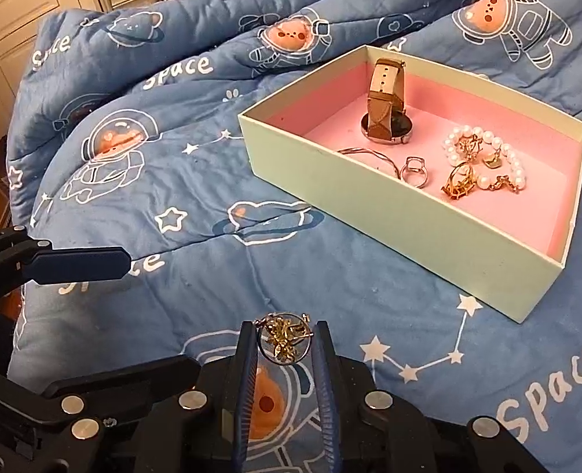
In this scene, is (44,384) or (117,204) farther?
(117,204)

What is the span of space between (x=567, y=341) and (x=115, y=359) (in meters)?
0.235

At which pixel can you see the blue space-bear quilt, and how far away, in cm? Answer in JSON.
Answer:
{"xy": [179, 271], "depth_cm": 19.8}

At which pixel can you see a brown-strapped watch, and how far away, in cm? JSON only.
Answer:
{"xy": [384, 106], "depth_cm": 22.1}

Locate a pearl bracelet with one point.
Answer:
(485,161)

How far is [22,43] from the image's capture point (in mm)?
1400

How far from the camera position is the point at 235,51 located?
30.8cm

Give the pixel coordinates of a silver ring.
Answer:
[414, 169]

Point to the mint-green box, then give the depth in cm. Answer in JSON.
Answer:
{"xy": [405, 219], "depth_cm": 16.8}

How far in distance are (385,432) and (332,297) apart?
0.355ft

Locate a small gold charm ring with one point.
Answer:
[284,337]

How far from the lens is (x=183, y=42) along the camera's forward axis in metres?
0.309

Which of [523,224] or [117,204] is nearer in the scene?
[523,224]

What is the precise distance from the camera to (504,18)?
0.757ft

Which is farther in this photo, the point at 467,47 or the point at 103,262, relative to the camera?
the point at 467,47

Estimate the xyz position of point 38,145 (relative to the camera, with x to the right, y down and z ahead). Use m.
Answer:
(-0.278, -0.102, 0.312)

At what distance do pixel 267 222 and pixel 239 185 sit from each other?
4.0 cm

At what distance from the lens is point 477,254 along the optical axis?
14.6 cm

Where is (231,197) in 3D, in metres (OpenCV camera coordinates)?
(-0.039, -0.025, 0.232)

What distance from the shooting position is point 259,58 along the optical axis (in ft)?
1.030

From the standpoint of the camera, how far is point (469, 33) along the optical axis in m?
0.259

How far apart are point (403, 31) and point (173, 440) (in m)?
0.377

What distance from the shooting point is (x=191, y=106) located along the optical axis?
0.971 feet
